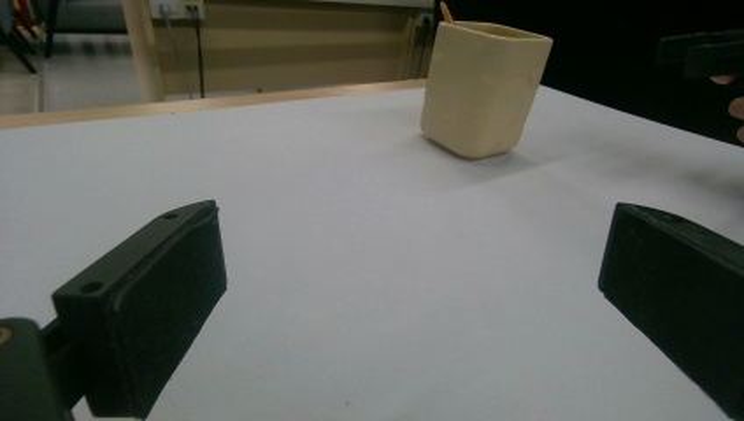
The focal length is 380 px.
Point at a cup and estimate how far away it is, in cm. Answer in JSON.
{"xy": [488, 57], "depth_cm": 31.5}
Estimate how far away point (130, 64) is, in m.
2.864
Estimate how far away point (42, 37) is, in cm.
303.6
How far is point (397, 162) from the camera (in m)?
0.350
